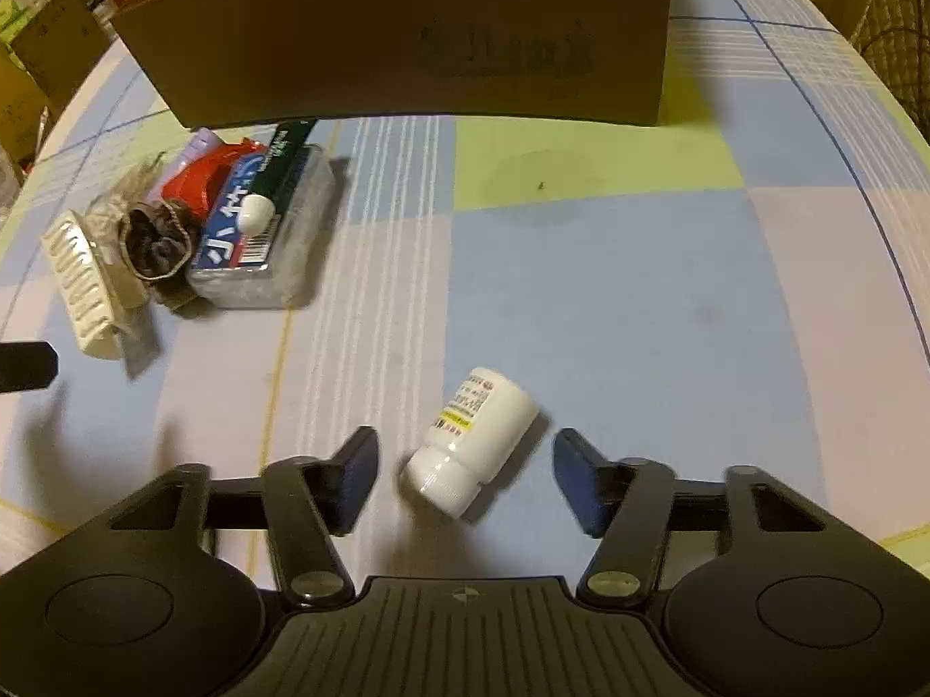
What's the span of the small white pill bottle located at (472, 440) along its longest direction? 4.6 cm
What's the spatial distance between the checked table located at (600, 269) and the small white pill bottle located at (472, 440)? 9.7 cm
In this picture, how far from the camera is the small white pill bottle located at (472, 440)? 15.5 cm
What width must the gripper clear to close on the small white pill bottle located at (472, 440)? 2.7 cm
